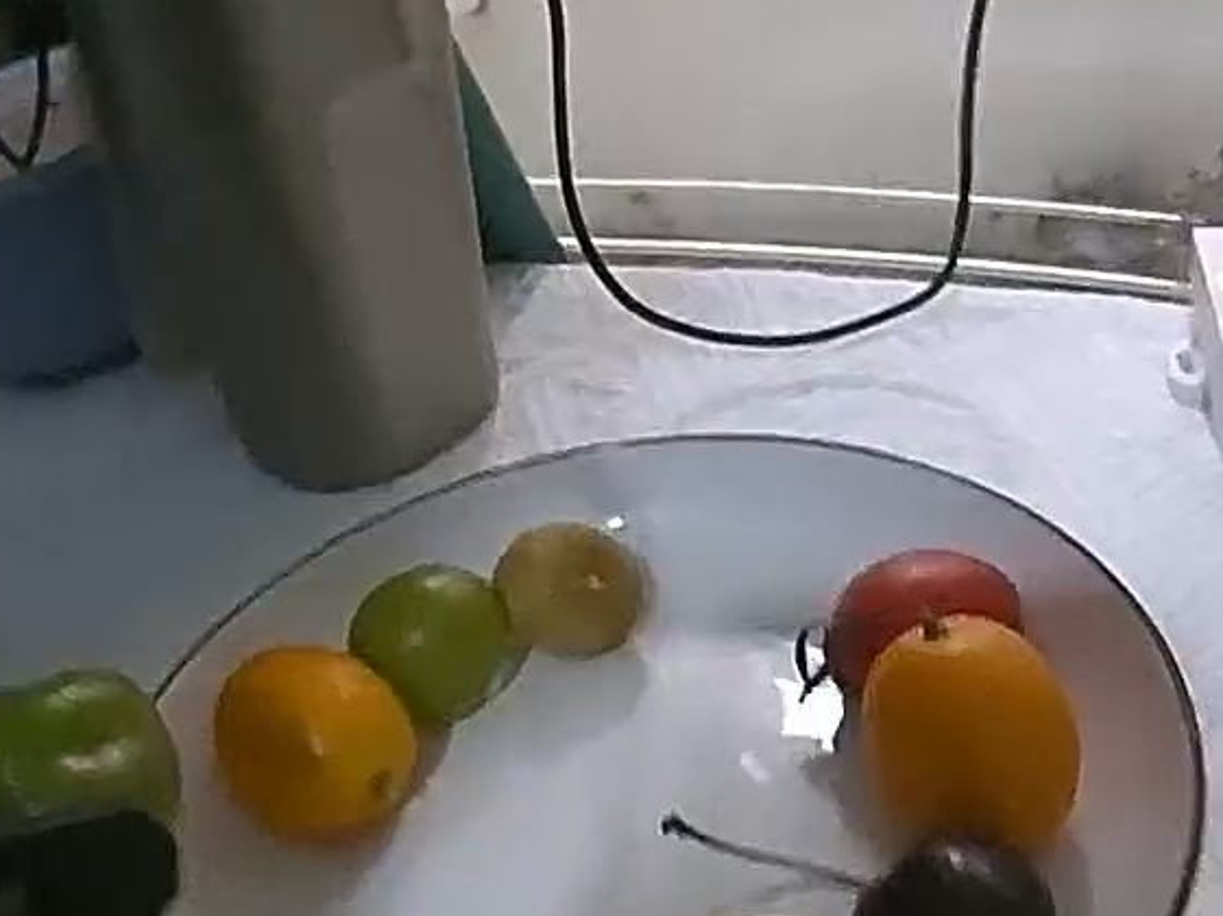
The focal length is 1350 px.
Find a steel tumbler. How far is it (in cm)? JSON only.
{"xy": [299, 149], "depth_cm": 26.5}
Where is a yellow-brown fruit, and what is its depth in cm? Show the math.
Location: (572, 585)
Opposite edges: (506, 612), (647, 565)
Apparent size = sqrt((647 - 506)^2 + (612 - 565)^2) = 149 px
Physical size ≈ 2.8 cm
Depth = focal length * physical size / apparent size = 1350 * 2.8 / 149 = 25.4 cm
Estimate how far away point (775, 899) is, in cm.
21.0
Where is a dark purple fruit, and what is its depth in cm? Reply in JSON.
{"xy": [958, 912], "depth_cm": 17.5}
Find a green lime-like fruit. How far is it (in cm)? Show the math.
Location: (441, 640)
Opposite edges: (385, 579), (492, 697)
Apparent size = sqrt((492 - 385)^2 + (697 - 579)^2) = 159 px
Physical size ≈ 2.9 cm
Depth = focal length * physical size / apparent size = 1350 * 2.9 / 159 = 24.6 cm
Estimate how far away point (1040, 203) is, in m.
1.770
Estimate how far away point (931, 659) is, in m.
0.198
